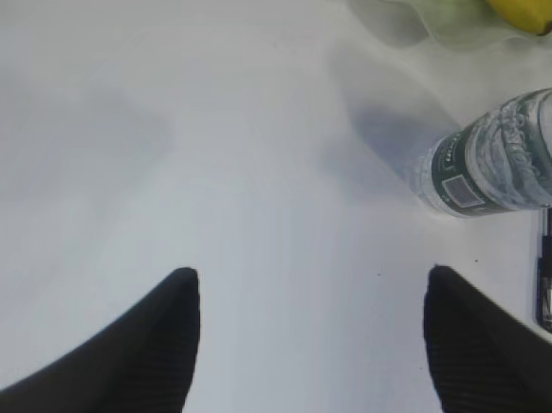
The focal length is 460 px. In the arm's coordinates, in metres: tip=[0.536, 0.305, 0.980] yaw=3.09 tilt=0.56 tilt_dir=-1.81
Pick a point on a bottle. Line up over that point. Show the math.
Bottle: at (534, 154)
Spot straight below the gripper: (272, 276)
Error right in the picture ~ 0.113 m
Error up in the picture ~ 0.061 m
Picture right, in the arm's axes = (cos(yaw), sin(yaw)) = (cos(3.09), sin(3.09)) = (-0.999, 0.052)
Picture up, in the arm's axes = (-sin(yaw), cos(yaw)) = (-0.052, -0.999)
Move = error right * picture right + error up * picture up = 0.113 * (-0.999, 0.052) + 0.061 * (-0.052, -0.999) = (-0.116, -0.055) m
Target = tip + move = (0.536, 0.305) + (-0.116, -0.055) = (0.420, 0.250) m
Length of the move = sqrt((-0.116)**2 + (-0.055)**2) = 0.128 m
Lined up before the move (within 0.02 m)? 0.128 >= 0.02, so no
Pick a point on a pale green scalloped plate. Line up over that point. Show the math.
Pale green scalloped plate: at (456, 15)
Spot straight below the gripper: (272, 276)
Error right in the picture ~ 0.138 m
Error up in the picture ~ 0.200 m
Picture right, in the arm's axes = (cos(yaw), sin(yaw)) = (cos(3.09), sin(3.09)) = (-0.999, 0.052)
Picture up, in the arm's axes = (-sin(yaw), cos(yaw)) = (-0.052, -0.999)
Move = error right * picture right + error up * picture up = 0.138 * (-0.999, 0.052) + 0.200 * (-0.052, -0.999) = (-0.148, -0.193) m
Target = tip + move = (0.536, 0.305) + (-0.148, -0.193) = (0.388, 0.112) m
Length of the move = sqrt((-0.148)**2 + (-0.193)**2) = 0.243 m
Lined up before the move (within 0.02 m)? 0.243 >= 0.02, so no
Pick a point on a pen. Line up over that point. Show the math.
Pen: at (551, 242)
Spot straight below the gripper: (272, 276)
Error right in the picture ~ 0.199 m
Error up in the picture ~ 0.026 m
Picture right, in the arm's axes = (cos(yaw), sin(yaw)) = (cos(3.09), sin(3.09)) = (-0.999, 0.052)
Picture up, in the arm's axes = (-sin(yaw), cos(yaw)) = (-0.052, -0.999)
Move = error right * picture right + error up * picture up = 0.199 * (-0.999, 0.052) + 0.026 * (-0.052, -0.999) = (-0.200, -0.016) m
Target = tip + move = (0.536, 0.305) + (-0.200, -0.016) = (0.336, 0.289) m
Length of the move = sqrt((-0.200)**2 + (-0.016)**2) = 0.201 m
Lined up before the move (within 0.02 m)? 0.201 >= 0.02, so no
